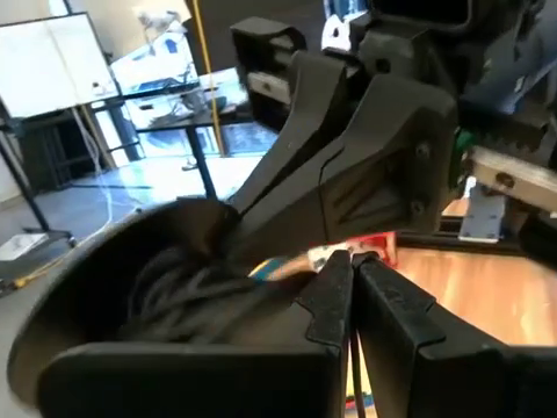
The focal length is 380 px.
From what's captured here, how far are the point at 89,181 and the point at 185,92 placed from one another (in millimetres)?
2385

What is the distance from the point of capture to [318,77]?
13.6 centimetres

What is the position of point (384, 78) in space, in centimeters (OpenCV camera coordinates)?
(3.4, -4.2, 11.8)

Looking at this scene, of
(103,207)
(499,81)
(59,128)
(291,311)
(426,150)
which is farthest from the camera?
(59,128)

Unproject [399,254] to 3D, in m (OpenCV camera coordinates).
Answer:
(0.179, 0.068, 0.538)

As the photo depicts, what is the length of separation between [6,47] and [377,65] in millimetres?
4468

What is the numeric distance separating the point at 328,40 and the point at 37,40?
3.12 metres

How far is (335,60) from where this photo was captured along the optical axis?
0.14 metres

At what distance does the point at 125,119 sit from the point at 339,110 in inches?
186.64

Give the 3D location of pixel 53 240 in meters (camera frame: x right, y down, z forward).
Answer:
(-1.653, 0.238, 2.915)

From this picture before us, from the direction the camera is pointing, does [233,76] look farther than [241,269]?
Yes

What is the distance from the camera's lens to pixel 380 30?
138mm

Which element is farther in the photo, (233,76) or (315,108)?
(233,76)

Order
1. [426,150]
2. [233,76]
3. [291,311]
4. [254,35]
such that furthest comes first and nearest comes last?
[233,76] → [254,35] → [426,150] → [291,311]

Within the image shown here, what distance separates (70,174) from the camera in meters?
4.29

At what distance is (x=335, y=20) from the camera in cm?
195.7

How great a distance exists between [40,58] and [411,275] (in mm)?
4337

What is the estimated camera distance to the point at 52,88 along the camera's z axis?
3868mm

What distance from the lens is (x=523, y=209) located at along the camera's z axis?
12.3 cm

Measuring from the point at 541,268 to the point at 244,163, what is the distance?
3.42 meters

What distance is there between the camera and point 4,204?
156.53 inches

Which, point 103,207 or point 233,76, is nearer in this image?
point 233,76

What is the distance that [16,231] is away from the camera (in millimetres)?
3200
